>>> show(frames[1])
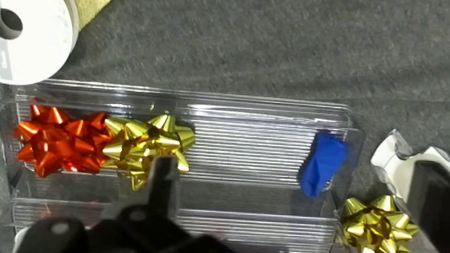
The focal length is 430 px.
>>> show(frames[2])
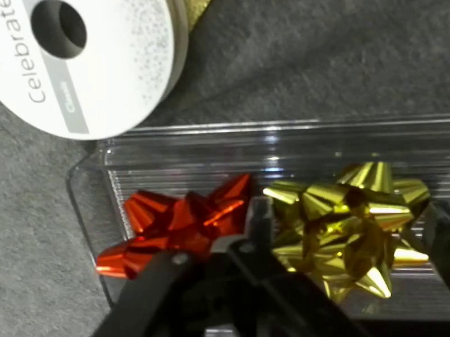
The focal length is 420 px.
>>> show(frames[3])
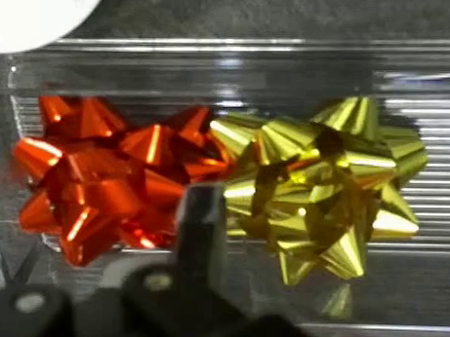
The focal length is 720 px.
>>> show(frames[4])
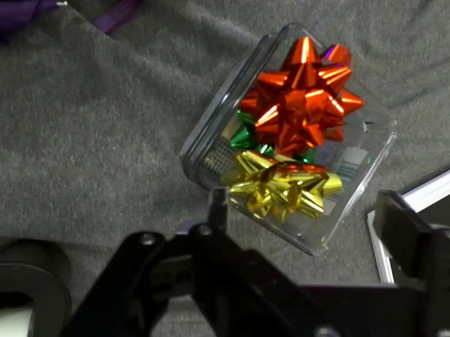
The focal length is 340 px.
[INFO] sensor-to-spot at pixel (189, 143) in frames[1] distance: 13 in.
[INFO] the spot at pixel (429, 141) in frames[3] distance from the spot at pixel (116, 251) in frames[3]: 4 in.
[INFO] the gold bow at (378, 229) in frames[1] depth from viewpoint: 14 in.
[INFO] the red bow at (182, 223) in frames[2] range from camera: 6 in.
